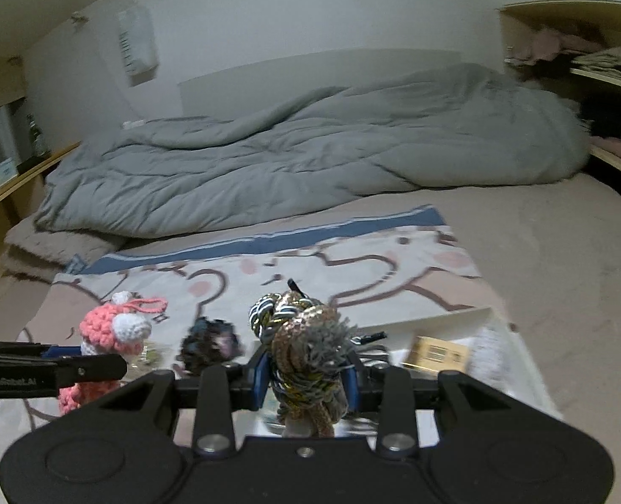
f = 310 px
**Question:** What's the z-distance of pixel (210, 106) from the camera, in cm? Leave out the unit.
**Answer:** 114.8

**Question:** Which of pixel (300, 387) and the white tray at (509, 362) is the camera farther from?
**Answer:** white tray at (509, 362)

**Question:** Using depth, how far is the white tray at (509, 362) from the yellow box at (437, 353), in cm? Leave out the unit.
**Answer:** 9.1

